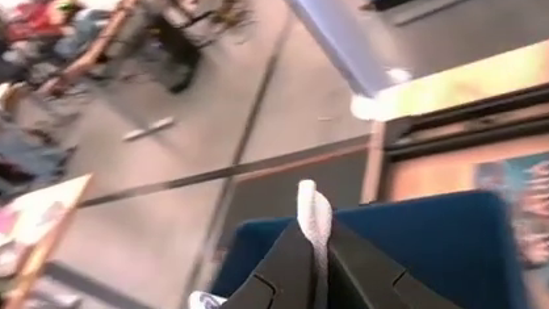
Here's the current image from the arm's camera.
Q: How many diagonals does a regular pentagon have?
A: A regular pentagon has five diagonals.
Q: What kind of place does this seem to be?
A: A cluttered indoor workspace or workshop
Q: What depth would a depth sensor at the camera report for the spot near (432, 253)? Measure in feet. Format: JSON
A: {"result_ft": 1.2}
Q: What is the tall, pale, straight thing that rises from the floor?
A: It looks like a white post or column.
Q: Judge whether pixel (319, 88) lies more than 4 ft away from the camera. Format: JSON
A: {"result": true}
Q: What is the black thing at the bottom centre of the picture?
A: The gripper's jaws, with something whitish between them
